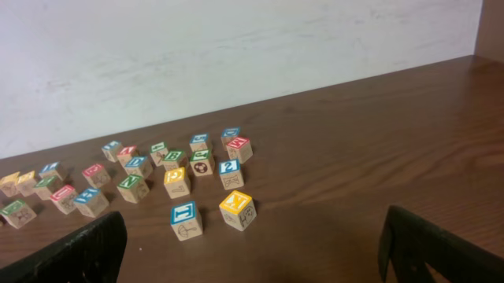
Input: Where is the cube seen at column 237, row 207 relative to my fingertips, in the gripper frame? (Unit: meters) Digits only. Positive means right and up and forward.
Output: -0.015, -0.121, 0.164
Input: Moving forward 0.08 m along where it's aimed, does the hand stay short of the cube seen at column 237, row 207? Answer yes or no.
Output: Yes
